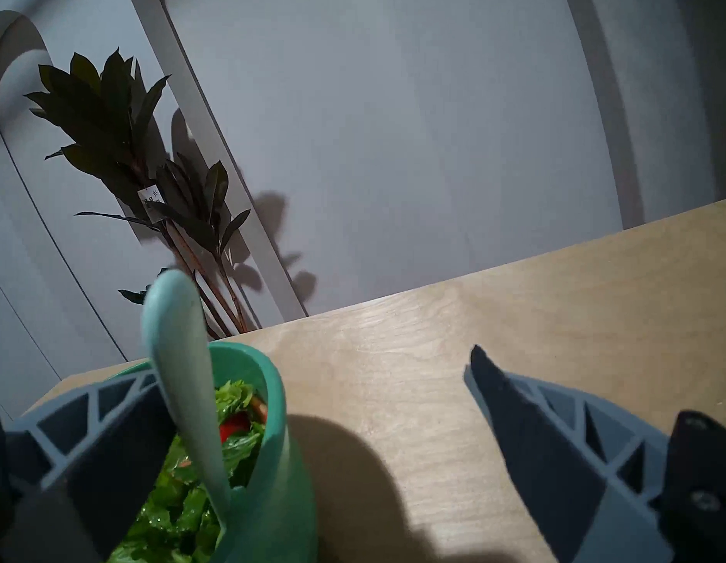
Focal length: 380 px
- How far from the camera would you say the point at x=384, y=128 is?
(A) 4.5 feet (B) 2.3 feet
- A
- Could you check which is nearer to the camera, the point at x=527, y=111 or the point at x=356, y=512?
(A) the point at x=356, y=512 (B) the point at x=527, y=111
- A
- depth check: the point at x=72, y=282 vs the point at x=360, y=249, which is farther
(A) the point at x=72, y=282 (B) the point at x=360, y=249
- A
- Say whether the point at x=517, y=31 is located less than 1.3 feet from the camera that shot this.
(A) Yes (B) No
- B
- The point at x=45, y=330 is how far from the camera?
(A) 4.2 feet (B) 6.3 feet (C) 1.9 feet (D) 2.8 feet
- B
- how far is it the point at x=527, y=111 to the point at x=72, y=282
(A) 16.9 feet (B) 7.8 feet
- B
